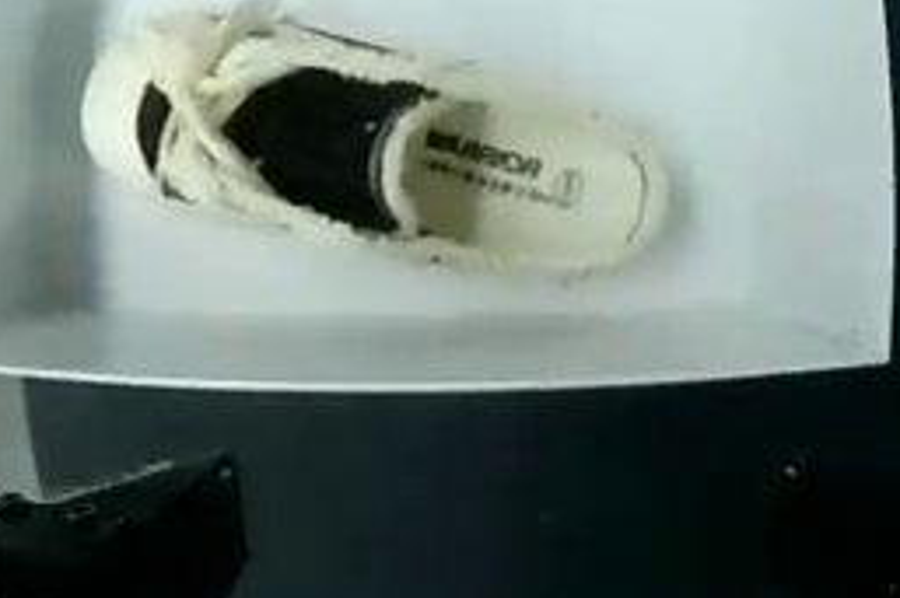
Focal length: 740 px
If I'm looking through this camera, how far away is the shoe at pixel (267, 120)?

27.8 centimetres

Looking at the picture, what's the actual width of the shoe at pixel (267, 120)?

7.4 centimetres

